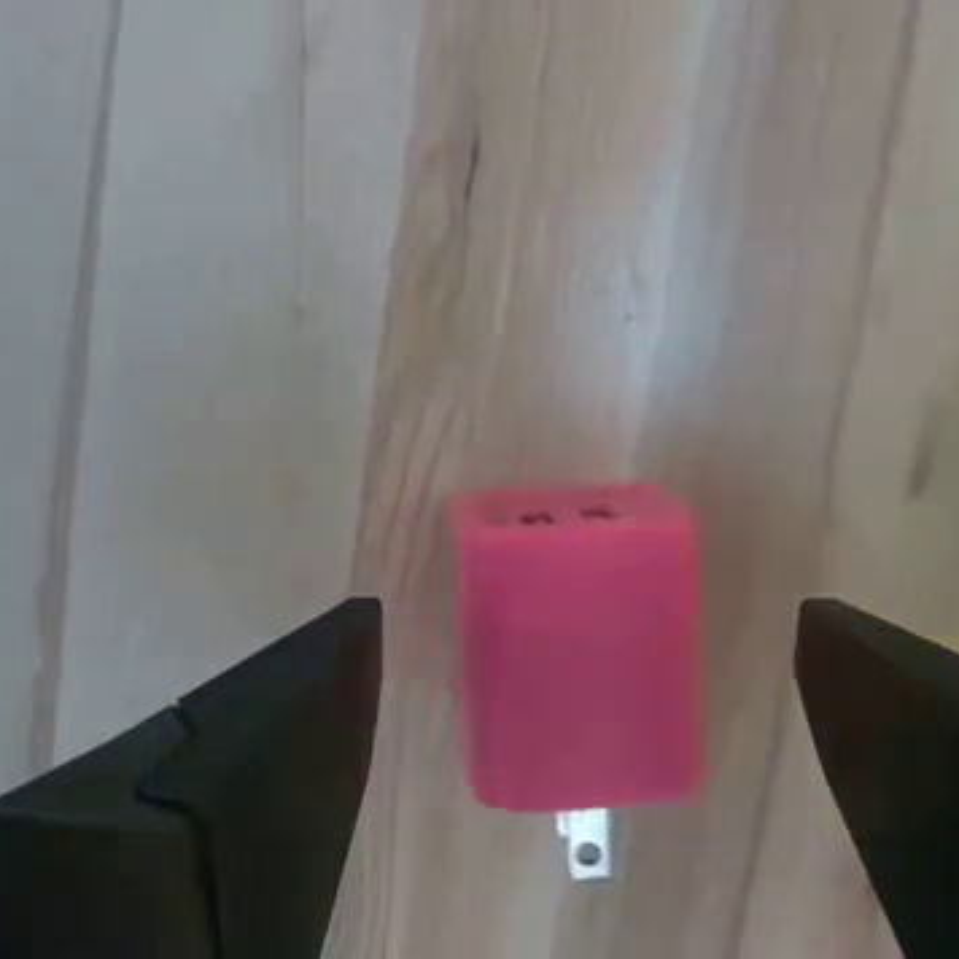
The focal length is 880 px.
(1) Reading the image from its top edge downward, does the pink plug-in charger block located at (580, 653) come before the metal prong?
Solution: Yes
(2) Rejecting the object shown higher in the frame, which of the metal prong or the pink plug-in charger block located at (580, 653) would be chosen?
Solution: The metal prong
